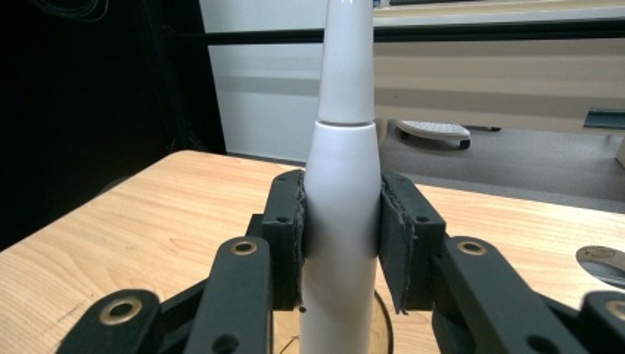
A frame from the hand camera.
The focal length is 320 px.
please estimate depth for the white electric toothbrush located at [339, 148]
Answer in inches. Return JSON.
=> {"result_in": 3.4}
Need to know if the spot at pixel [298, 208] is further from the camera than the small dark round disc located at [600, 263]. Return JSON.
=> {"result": false}
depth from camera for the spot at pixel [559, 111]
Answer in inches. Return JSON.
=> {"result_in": 41.6}
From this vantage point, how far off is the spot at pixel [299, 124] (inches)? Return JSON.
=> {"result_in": 56.6}
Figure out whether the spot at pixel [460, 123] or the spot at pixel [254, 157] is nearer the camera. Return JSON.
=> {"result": "spot at pixel [460, 123]"}
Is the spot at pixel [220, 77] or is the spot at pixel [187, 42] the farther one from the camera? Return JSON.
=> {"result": "spot at pixel [220, 77]"}
